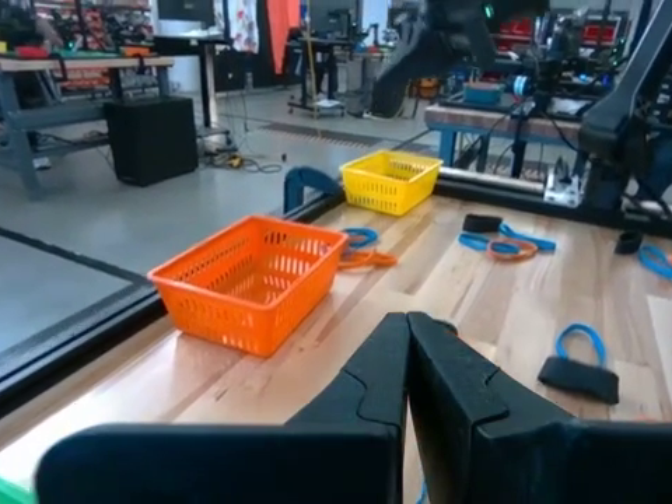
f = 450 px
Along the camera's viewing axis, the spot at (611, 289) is 47 centimetres out.
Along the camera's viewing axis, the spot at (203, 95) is 470 centimetres out.
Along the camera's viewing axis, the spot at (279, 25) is 559 centimetres out.
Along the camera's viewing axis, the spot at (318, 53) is 587 centimetres out.
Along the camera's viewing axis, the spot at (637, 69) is 57 centimetres out.
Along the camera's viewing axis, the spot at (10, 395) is 30 centimetres out.
